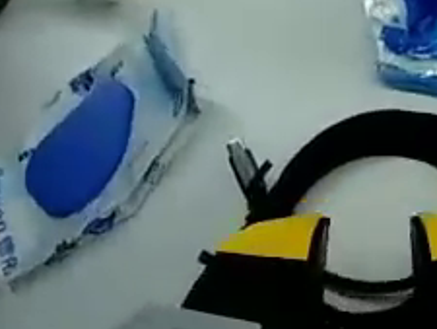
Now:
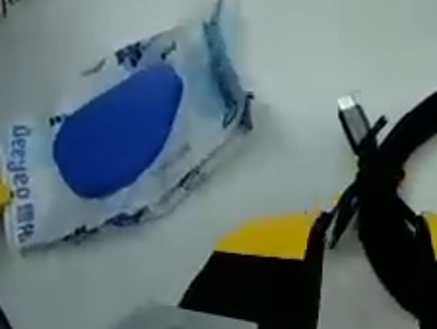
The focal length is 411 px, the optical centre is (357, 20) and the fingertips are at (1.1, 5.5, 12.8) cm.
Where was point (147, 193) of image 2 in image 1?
[116, 194]
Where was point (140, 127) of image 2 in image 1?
[100, 142]
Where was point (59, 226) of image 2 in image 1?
[39, 252]
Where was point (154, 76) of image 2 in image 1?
[107, 95]
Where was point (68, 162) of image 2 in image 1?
[40, 188]
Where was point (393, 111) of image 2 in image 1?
[292, 148]
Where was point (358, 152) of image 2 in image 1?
[247, 195]
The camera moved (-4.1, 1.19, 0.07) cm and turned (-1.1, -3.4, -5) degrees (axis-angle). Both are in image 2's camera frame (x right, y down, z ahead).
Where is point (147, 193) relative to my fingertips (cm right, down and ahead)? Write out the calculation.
Match in image 1: (116, 194)
Lens distortion: too large to triangulate
Depth ≈ 17.9 cm
Right of the camera ≈ -10.9 cm
Down from the camera ≈ 9.0 cm
Offset = (right, down, depth) - fingertips = (-10.9, 9.0, 17.9) - (1.1, 5.5, 12.8) = (-12.0, 3.5, 5.1) cm
If I closed now, would that point be between the fingertips? no
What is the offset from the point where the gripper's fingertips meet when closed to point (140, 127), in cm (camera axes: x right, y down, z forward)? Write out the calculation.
Match in image 1: (100, 142)
Lens distortion: too large to triangulate
Depth ≈ 20.6 cm
Right of the camera ≈ -12.4 cm
Down from the camera ≈ 6.1 cm
Offset = (right, down, depth) - fingertips = (-12.4, 6.1, 20.6) - (1.1, 5.5, 12.8) = (-13.5, 0.6, 7.8) cm
If I closed now, would that point be between the fingertips? no
